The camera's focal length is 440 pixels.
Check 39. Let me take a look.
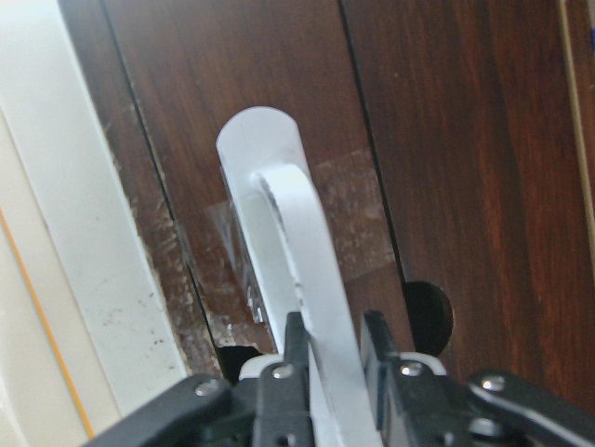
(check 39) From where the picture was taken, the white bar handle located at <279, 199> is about 5.3 inches away.
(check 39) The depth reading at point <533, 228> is 7.7 inches.
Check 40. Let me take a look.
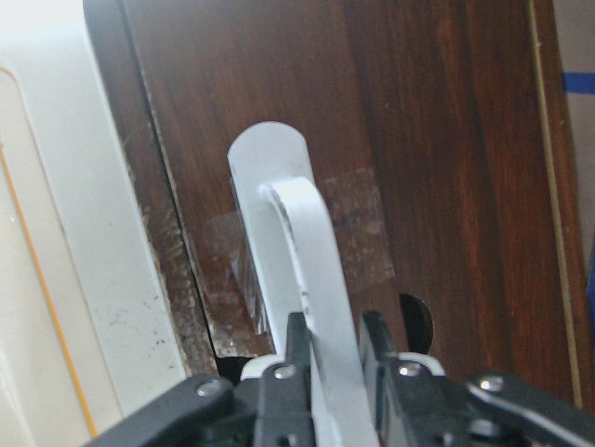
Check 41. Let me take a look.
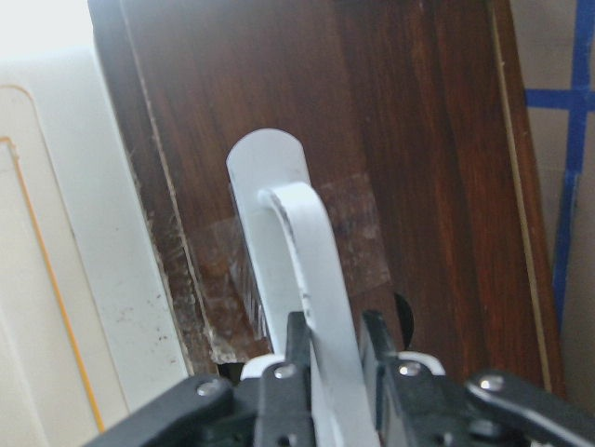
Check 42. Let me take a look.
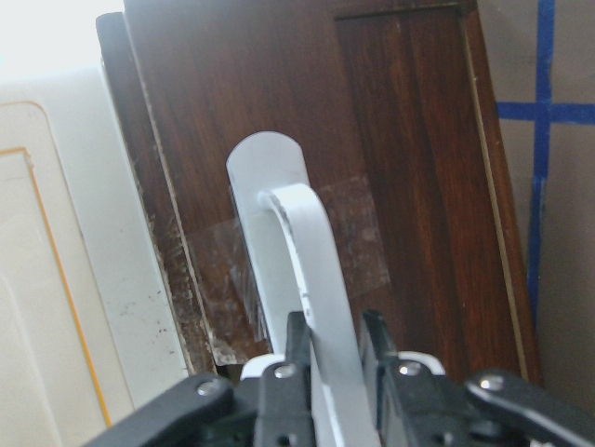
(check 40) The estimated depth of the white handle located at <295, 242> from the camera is 5.4 inches.
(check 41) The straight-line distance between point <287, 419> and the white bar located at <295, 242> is 2.5 inches.
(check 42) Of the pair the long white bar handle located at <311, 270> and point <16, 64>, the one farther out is point <16, 64>.
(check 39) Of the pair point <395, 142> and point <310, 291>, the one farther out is point <395, 142>.
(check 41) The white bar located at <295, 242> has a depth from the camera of 5.4 inches.
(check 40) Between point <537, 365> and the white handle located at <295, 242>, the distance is 6.6 inches.
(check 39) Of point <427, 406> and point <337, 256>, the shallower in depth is point <427, 406>.
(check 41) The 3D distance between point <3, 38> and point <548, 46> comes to 9.6 inches.
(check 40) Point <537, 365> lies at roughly 8.9 inches from the camera.
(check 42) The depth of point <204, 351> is 8.3 inches.
